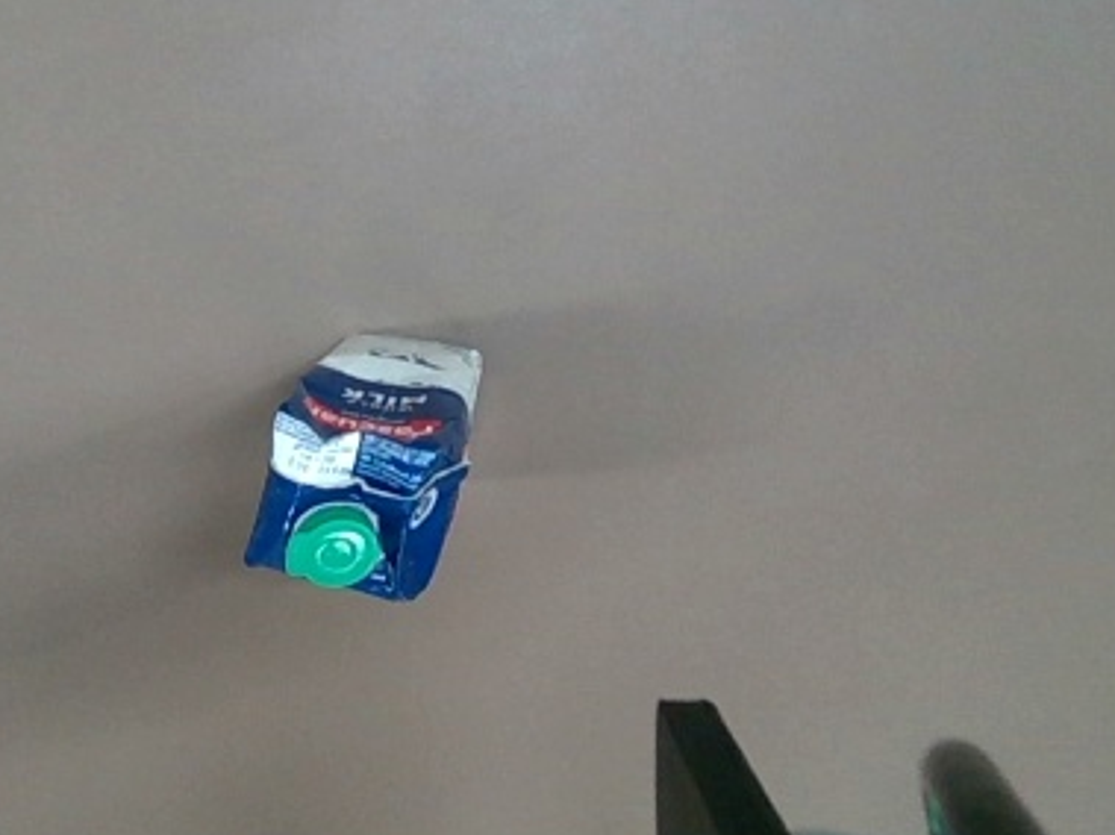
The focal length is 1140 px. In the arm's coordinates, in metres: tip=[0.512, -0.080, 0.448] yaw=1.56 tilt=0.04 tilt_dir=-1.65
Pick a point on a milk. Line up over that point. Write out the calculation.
Milk: at (369, 474)
Going straight down, the gripper lands at: (404, 323)
Error right in the picture ≈ -0.008 m
Error up in the picture ≈ -0.030 m
Picture right, in the arm's axes = (cos(yaw), sin(yaw)) = (cos(1.56), sin(1.56)) = (0.011, 1.000)
Picture up, in the arm's axes = (-sin(yaw), cos(yaw)) = (-1.000, 0.011)
Move = error right × picture right + error up × picture up = -0.008 × (0.011, 1.000) + (-0.030) × (-1.000, 0.011) = (0.030, -0.008) m
Target = tip + move = (0.512, -0.080) + (0.030, -0.008) = (0.542, -0.088) m
Length of the move = √(0.030² + (-0.008)²) = 0.031 m
Already lined up (within 0.02 m)? 0.031 ≥ 0.02, so no
